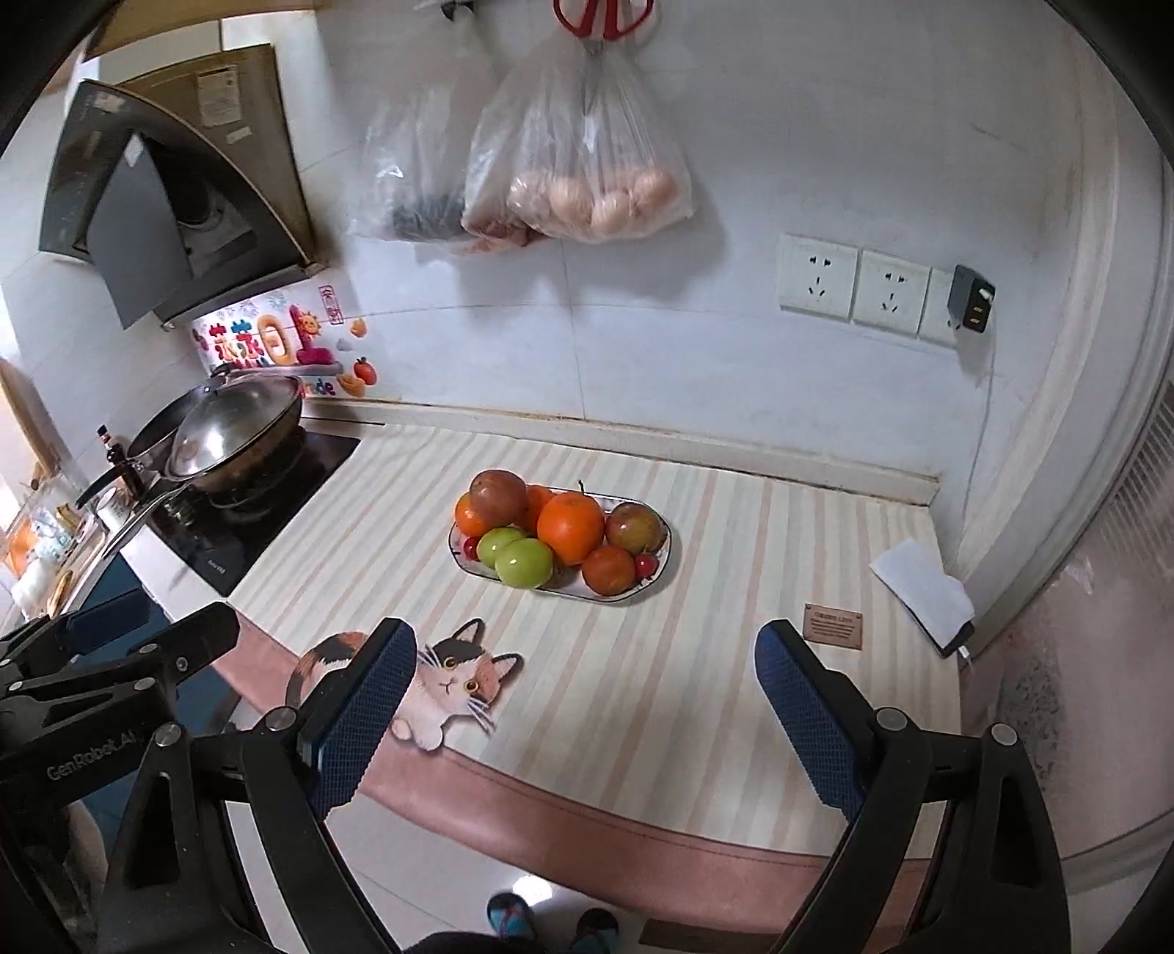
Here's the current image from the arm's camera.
In image coordinates, is the oval plate at (564, 584) located right or left of the brown label?
Answer: Left
The large orange at (572, 518) doesn't move. Which way, right or left, does the brown label need to travel in the image to reach it?
Answer: Left
Is the width of the large orange at (572, 518) under 10cm?
Answer: Yes
